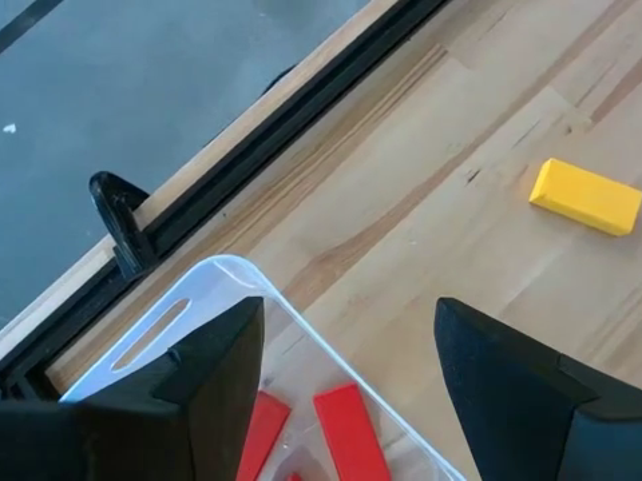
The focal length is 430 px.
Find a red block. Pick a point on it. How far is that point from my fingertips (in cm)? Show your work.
Where the fingertips would meet: at (357, 320), depth ~ 11.0 cm
Red block: at (339, 405), depth ~ 26.4 cm
Ahead = object depth - fingertip depth = 26.4 - 11.0 = 15.4 cm
Right of the fingertips ~ 0.3 cm
Down from the fingertips ~ 7.9 cm
Distance = sqrt(ahead**2 + right**2 + down**2) = sqrt(15.4**2 + 0.3**2 + 7.9**2) = 17.3 cm
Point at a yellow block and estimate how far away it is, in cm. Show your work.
Location: (591, 199)
Edges: (538, 178), (635, 216)
Size in the image = sqrt((635 - 538)**2 + (216 - 178)**2) = 104 px
True size ~ 6.3 cm
Depth = focal length * true size / size in the image = 430 * 6.3 / 104 = 26.0 cm
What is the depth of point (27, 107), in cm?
138.4
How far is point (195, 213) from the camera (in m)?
0.30
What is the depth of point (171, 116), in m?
1.33
